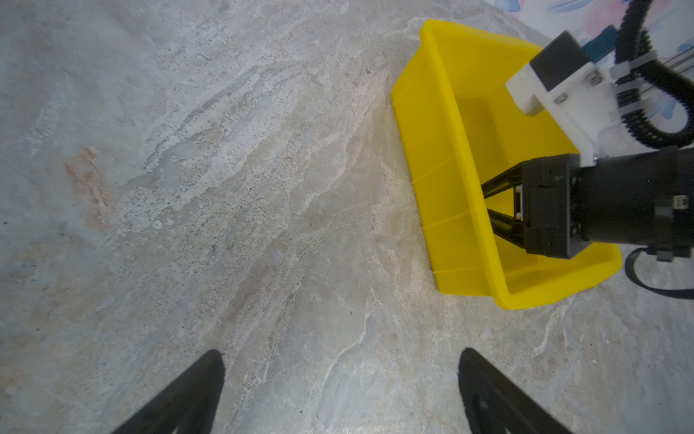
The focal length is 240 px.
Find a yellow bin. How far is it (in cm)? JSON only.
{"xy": [471, 264], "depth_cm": 19.5}
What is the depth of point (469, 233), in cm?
19.2
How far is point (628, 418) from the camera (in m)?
0.299
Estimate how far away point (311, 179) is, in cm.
22.0
